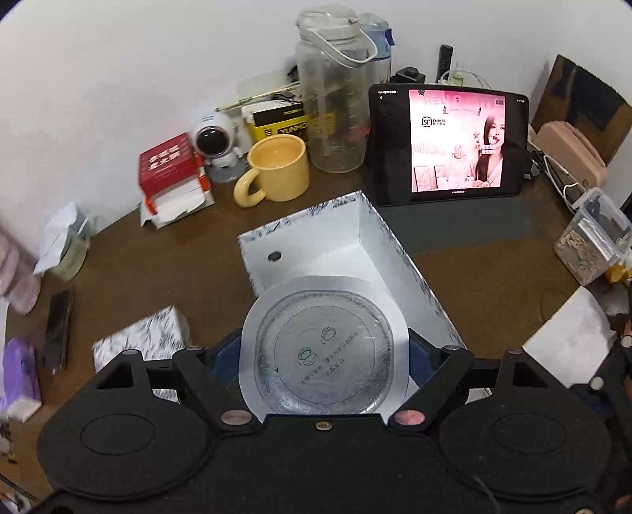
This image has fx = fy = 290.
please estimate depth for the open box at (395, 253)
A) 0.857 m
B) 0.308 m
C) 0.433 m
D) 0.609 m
B
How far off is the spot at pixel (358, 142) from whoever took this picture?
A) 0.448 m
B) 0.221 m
A
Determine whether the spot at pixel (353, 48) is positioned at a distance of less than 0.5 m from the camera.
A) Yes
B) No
A
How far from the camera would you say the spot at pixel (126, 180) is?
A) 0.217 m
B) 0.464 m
B
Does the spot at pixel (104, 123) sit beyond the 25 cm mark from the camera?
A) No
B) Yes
B
